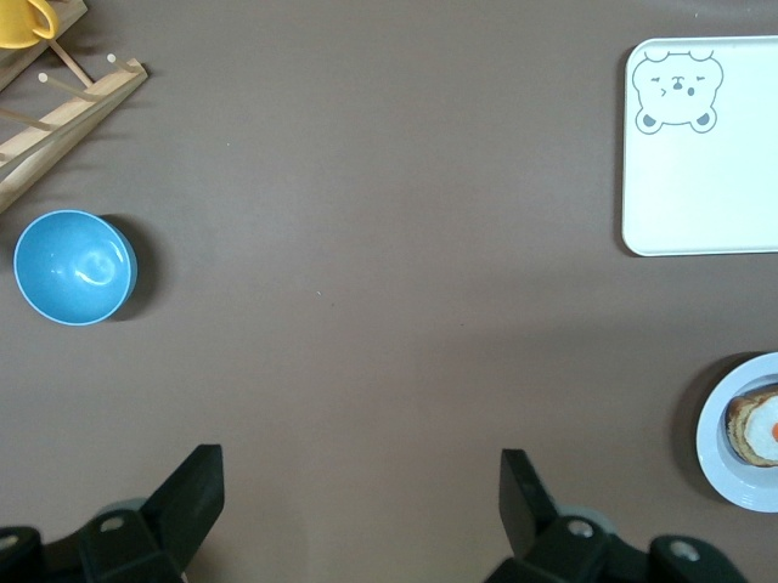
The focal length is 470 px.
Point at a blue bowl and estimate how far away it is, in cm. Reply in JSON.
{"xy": [74, 266], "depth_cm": 58.6}
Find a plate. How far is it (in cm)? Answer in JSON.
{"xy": [716, 467], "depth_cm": 62.0}
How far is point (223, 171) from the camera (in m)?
0.589
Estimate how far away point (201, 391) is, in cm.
62.0
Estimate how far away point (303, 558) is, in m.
0.649
